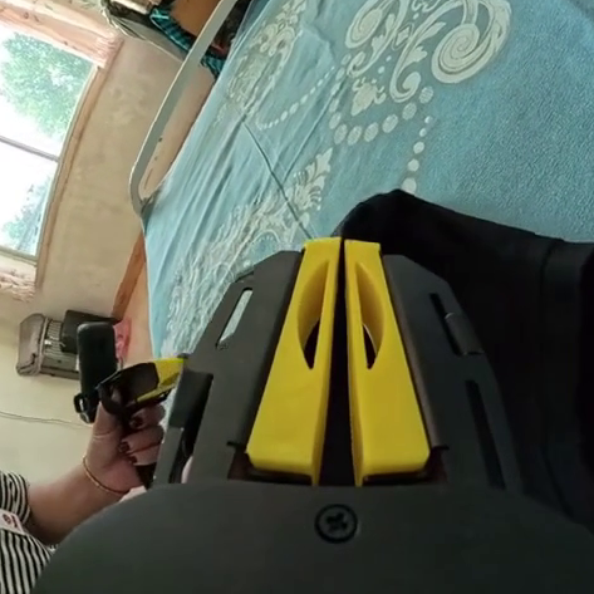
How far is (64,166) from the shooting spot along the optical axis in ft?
6.853

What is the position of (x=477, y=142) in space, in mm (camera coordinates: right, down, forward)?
(95, -80, 157)

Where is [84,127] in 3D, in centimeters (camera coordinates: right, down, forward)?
(-143.9, -105.5, 193.2)

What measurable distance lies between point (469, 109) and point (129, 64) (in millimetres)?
2320

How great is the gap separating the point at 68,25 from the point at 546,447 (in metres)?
2.478

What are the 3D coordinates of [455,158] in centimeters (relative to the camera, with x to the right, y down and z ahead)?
(8.6, -7.4, 16.8)

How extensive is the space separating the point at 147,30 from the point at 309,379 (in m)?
1.952

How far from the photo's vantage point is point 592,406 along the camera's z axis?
3.72 inches

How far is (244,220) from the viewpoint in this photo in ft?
1.190

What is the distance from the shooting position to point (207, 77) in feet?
6.356

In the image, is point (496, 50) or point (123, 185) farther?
point (123, 185)

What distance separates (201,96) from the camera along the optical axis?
205.4 cm

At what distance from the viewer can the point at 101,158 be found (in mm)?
2130

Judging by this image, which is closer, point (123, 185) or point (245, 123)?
point (245, 123)

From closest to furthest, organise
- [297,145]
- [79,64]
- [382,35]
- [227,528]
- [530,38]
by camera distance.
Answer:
[227,528], [530,38], [382,35], [297,145], [79,64]

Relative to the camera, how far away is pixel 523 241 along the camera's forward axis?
119mm

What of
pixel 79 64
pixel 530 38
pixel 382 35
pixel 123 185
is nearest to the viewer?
pixel 530 38

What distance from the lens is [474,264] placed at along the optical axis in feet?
0.457

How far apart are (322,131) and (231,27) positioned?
153.1 centimetres

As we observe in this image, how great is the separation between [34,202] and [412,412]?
122.40 inches

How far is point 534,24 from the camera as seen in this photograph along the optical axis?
0.126 meters

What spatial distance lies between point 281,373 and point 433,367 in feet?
0.110

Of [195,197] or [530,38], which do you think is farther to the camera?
[195,197]
